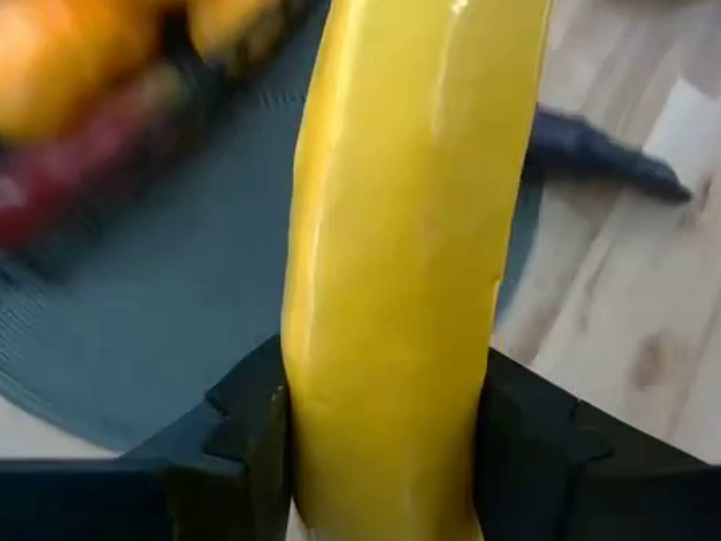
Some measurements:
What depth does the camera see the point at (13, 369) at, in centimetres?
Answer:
23.5 cm.
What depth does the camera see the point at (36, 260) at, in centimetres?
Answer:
24.6 cm.
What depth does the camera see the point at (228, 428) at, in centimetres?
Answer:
6.5 cm.
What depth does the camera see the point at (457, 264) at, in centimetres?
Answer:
7.9 cm.
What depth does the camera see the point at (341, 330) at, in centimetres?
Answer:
8.0 cm.
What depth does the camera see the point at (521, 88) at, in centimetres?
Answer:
7.7 cm.
